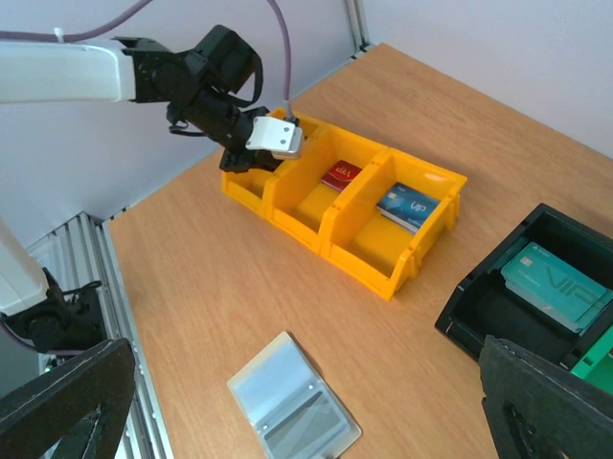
How far away from the viewer does the surface at <500, 374> sit?
8.5 cm
How much distance separates the camera from the surface at <548, 208>?
41.4 cm
I need the actual distance from the surface at <500, 374> to the surface at <570, 321>, not the on-screen one.
40.0 cm
Estimate the distance between the camera and the surface at <531, 176>.
53.1 cm
The surface at <570, 321> and the surface at <58, 263>: how much farther off is the second one?
33.4 cm
How far back from the lens is the surface at <298, 414>?
44.6 cm
For this image, determine the depth of the surface at <421, 59>.
74.1 cm
